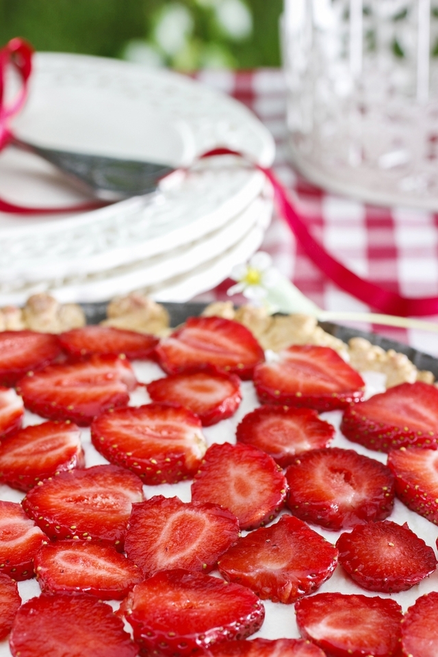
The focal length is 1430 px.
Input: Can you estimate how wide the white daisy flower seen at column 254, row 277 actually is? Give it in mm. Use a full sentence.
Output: To grasp the white daisy flower seen at column 254, row 277, the gripper must open about 20mm.
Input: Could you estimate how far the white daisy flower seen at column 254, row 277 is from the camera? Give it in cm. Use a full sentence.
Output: Seen from the camera, the white daisy flower seen at column 254, row 277 lies at a depth of 53.7cm.
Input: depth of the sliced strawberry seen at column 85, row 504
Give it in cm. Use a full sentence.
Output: Seen from the camera, the sliced strawberry seen at column 85, row 504 lies at a depth of 42.2cm.
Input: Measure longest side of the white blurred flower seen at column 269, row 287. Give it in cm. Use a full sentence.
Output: End to end, the white blurred flower seen at column 269, row 287 spans about 3.7cm.
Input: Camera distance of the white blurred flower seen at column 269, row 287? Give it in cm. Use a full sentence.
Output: The camera sees the white blurred flower seen at column 269, row 287 at a depth of 54.3cm.
